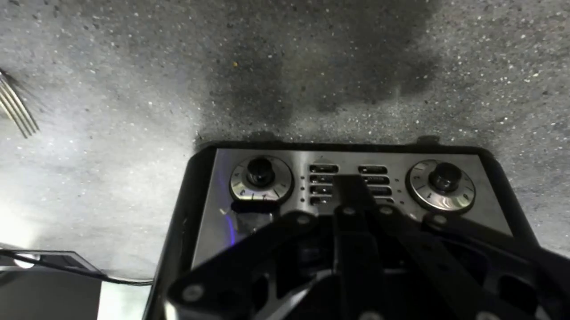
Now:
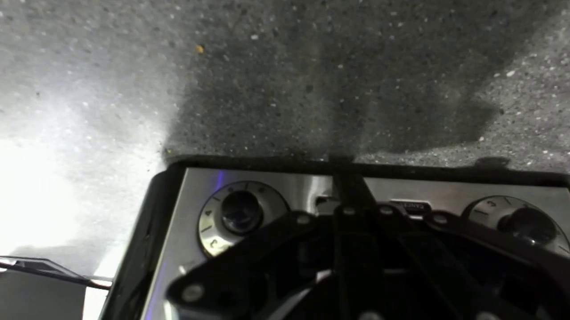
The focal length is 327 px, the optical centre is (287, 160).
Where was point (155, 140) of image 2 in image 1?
[194, 129]
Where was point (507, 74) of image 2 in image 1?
[424, 77]
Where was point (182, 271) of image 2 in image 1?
[223, 209]
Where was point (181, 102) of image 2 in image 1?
[217, 100]
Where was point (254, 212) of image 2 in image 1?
[268, 170]
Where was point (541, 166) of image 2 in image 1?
[461, 142]
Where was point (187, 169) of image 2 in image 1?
[217, 149]
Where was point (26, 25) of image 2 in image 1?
[128, 51]
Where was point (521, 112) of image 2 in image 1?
[438, 101]
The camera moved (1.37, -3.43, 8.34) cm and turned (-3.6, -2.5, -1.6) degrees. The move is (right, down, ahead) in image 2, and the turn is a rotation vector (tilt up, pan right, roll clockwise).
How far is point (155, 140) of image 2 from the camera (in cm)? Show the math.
Same point in image 1: (194, 129)
Lens distortion: small
Without the rotation = (194, 129) rotated by (3.6, 2.5, 1.6) degrees = (210, 106)
Shift in x = 210 − 155 = 55 px
Pixels from centre = 210 − 287 = -77 px
Depth = (focal length × move right − pixels from centre × move ahead) / shift = (327 × 1.37 − (-77) × 8.34) / 55 = (447.99 − (-642.18)) / 55 = 1090.17 / 55 = 19.8 cm
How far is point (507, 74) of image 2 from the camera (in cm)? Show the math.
Same point in image 1: (424, 77)
Lens distortion: small
Without the rotation = (424, 77) rotated by (3.6, 2.5, 1.6) degrees = (446, 57)
Shift in x = 446 − 507 = -61 px
Pixels from centre = 446 − 287 = 159 px
Depth = (focal length × move right − pixels from centre × move ahead) / shift = (327 × 1.37 − 159 × 8.34) / (-61) = (447.99 − 1326.06) / (-61) = -878.07 / (-61) = 14.4 cm
